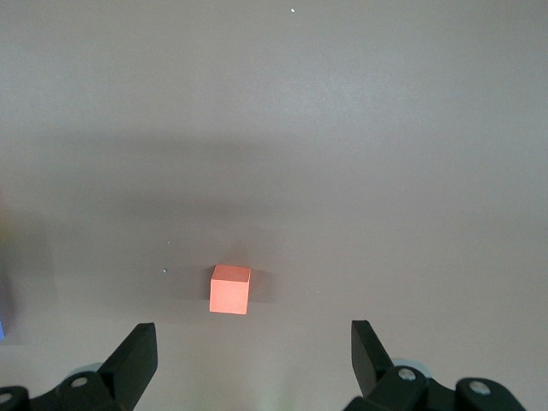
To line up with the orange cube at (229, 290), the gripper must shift left.
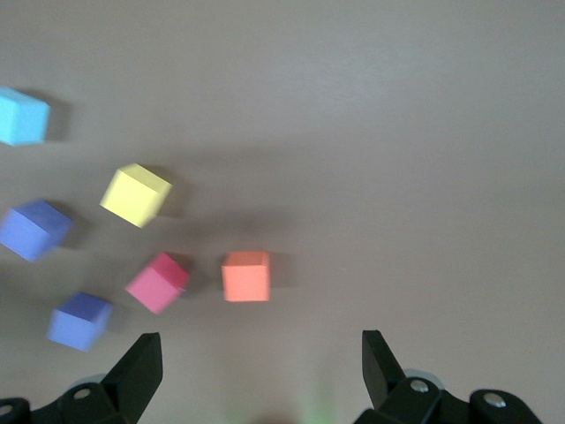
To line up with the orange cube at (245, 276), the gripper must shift left.
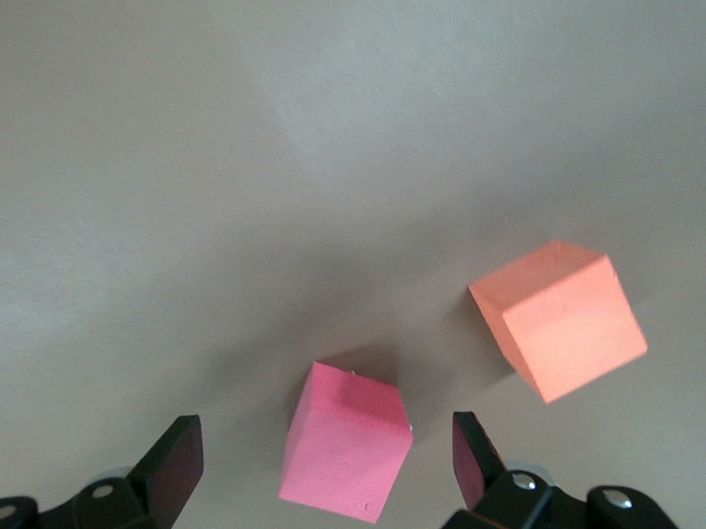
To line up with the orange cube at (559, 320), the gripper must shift right.
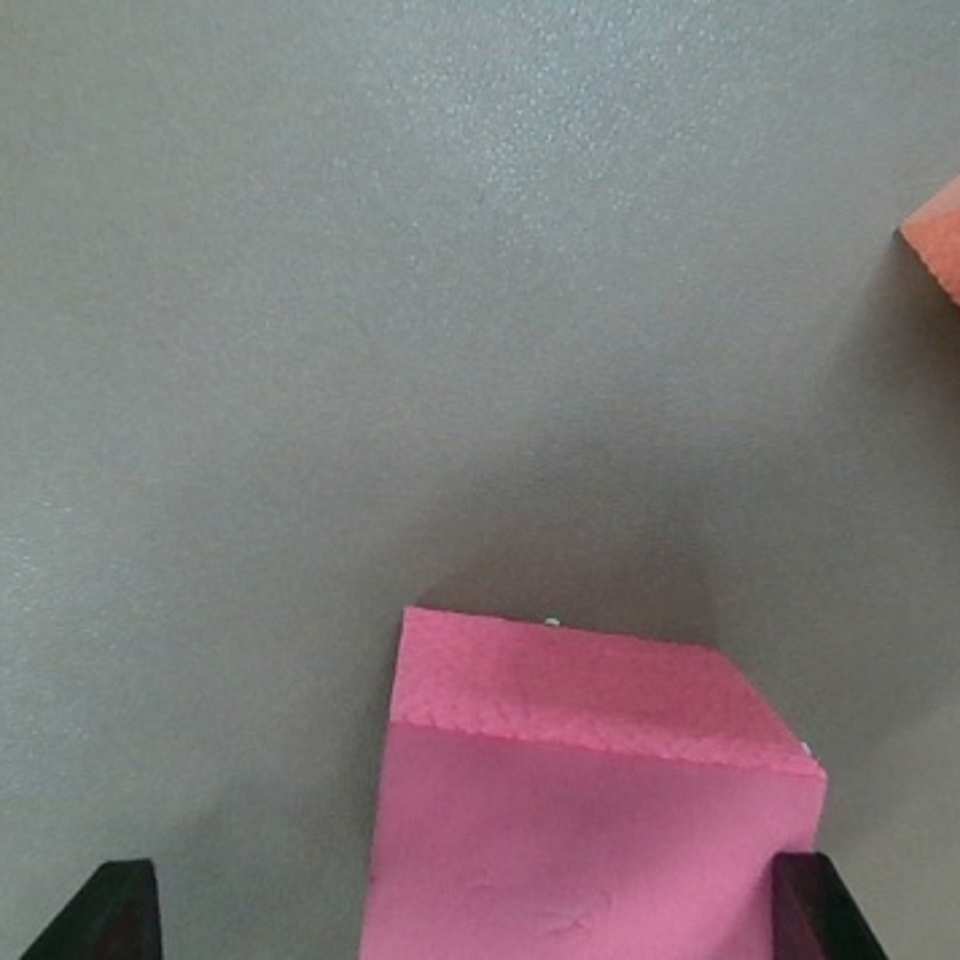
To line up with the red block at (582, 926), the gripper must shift right.
